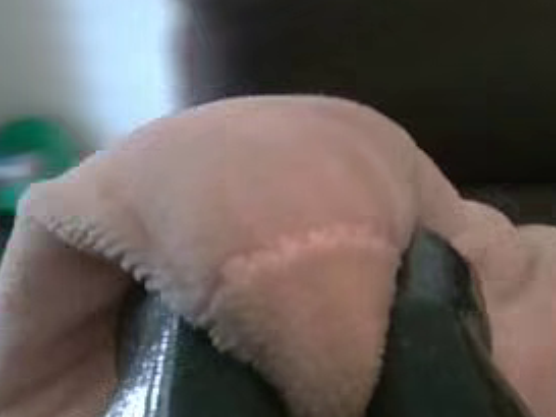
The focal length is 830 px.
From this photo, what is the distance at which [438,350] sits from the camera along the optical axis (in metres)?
0.06

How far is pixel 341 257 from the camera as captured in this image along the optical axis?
65 mm

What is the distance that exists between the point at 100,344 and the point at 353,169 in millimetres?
38

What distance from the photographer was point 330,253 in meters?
0.07

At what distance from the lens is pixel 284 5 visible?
2.284ft

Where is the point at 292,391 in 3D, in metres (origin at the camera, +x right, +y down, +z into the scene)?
(0.001, 0.013, 0.060)

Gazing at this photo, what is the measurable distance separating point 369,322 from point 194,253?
14mm

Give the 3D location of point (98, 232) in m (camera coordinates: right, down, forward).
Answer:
(-0.017, 0.002, 0.075)

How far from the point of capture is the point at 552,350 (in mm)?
100

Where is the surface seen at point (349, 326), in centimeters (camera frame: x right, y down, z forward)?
(0.5, 0.9, 6.2)

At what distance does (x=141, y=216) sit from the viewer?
2.80 inches

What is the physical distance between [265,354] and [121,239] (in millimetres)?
19

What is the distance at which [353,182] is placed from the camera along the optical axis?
0.07 metres

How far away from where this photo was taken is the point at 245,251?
0.06 metres

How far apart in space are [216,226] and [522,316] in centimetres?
5.6

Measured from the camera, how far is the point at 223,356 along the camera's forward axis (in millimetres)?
61

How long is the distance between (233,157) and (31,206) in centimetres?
3.0
